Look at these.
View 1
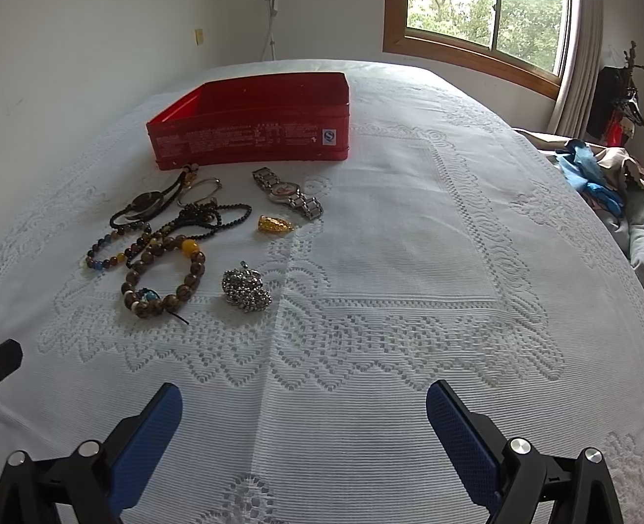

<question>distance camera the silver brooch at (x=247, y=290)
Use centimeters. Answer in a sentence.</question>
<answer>That's 19 cm.</answer>
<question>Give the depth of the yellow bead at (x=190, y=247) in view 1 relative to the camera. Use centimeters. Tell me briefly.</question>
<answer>Somewhere near 22 cm.</answer>
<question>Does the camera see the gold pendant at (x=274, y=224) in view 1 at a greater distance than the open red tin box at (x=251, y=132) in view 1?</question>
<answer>No.</answer>
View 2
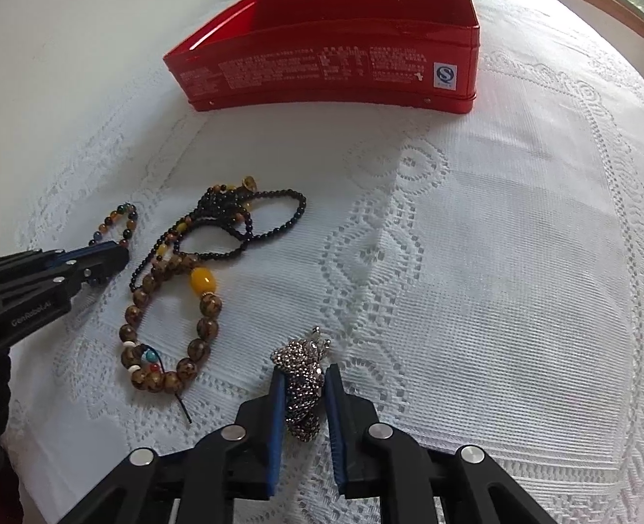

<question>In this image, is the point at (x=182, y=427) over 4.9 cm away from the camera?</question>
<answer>Yes.</answer>
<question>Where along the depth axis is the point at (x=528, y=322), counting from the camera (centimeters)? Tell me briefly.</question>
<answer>Estimated at 11 cm.</answer>
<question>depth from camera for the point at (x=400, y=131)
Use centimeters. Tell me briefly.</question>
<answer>Approximately 18 cm.</answer>
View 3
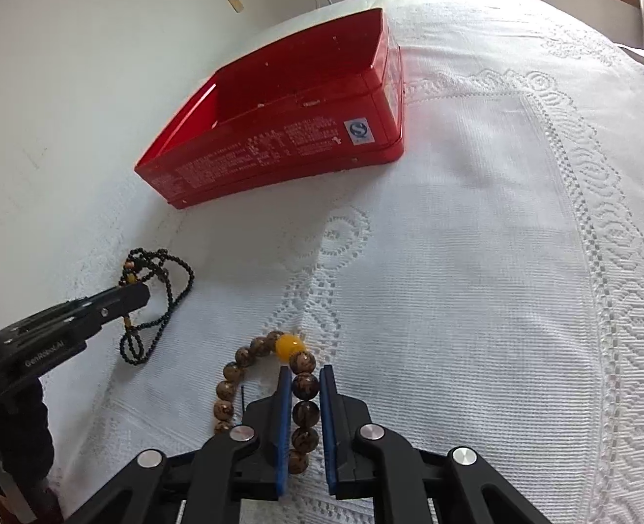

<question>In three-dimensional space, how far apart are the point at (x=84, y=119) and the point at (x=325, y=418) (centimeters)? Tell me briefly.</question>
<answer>About 79 cm, straight-line.</answer>
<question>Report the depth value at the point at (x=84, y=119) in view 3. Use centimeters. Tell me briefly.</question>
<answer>Roughly 49 cm from the viewpoint.</answer>
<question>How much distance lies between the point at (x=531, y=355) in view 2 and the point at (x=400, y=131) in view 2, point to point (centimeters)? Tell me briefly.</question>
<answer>~15 cm</answer>
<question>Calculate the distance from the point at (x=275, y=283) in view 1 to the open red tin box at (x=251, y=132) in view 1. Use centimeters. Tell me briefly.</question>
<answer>Approximately 20 cm.</answer>
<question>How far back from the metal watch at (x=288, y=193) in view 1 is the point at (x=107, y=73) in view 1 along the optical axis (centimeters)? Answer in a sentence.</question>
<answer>My estimate is 31 cm.</answer>
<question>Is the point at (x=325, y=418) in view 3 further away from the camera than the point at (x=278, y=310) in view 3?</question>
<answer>No.</answer>
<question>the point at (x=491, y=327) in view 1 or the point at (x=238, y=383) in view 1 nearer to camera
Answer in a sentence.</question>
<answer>The point at (x=238, y=383) in view 1 is closest.</answer>
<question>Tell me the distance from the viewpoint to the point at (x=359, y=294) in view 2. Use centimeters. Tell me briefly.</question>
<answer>Around 13 cm.</answer>
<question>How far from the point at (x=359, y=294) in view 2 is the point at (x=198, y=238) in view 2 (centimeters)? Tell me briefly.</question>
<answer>Best guess: 10 cm.</answer>
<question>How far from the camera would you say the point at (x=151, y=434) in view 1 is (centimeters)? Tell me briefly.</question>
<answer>Depth: 7 cm.</answer>
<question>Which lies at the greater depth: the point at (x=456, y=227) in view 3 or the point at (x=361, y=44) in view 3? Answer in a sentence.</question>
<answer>The more distant is the point at (x=361, y=44) in view 3.</answer>
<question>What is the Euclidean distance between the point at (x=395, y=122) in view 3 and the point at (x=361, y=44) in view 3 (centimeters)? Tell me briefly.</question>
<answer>About 21 cm.</answer>
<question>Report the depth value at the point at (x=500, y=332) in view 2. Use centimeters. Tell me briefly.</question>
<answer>11 cm or so.</answer>
